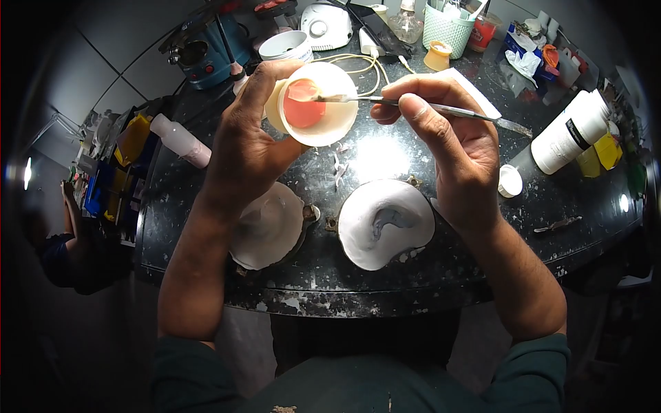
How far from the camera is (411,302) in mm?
219

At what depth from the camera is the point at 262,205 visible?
9.07 inches

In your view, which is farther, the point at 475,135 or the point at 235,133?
the point at 235,133

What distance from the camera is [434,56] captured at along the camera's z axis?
0.274 meters

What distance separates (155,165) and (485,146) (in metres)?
0.538

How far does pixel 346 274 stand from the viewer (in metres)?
0.237

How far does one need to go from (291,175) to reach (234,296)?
0.596 ft

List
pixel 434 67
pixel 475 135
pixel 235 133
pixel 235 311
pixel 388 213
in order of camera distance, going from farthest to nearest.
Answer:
pixel 235 311
pixel 434 67
pixel 388 213
pixel 235 133
pixel 475 135

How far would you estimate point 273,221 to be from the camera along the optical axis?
232 millimetres

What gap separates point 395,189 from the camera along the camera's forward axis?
0.224 meters

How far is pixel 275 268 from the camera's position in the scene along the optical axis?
0.248 meters

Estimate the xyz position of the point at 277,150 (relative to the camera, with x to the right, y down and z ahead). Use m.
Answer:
(-0.049, -0.049, 0.168)

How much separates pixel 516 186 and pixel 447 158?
20.4 cm

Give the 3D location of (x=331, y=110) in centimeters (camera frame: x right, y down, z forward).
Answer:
(-0.4, -8.6, 17.1)

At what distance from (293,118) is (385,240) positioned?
14.7cm

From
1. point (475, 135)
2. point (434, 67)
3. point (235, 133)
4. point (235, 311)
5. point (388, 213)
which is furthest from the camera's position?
point (235, 311)

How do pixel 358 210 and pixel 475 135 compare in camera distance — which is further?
pixel 358 210

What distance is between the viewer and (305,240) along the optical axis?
25.1 cm

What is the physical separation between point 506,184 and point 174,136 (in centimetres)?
46.2

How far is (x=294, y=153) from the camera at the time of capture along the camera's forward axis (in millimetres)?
175

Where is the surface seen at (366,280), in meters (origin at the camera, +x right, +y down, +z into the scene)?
(0.035, 0.082, 0.233)

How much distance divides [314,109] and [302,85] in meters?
0.025
